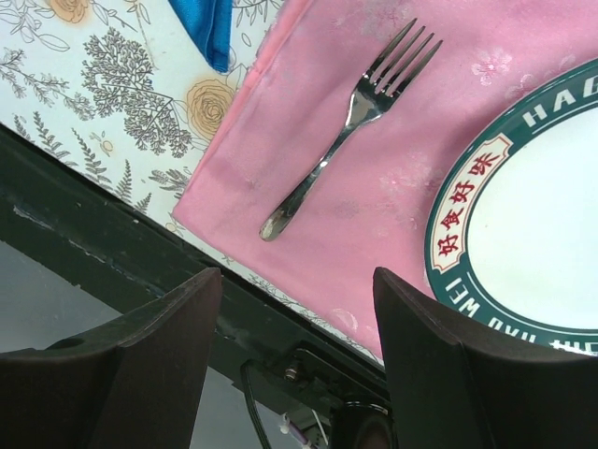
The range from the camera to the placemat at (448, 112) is 19 centimeters.
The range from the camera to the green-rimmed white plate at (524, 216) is 21 centimeters.
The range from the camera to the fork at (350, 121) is 21 centimeters.
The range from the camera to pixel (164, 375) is 9 centimeters.
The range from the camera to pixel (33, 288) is 38 centimeters.
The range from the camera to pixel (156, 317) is 9 centimeters.
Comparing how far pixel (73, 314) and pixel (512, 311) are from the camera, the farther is pixel (73, 314).
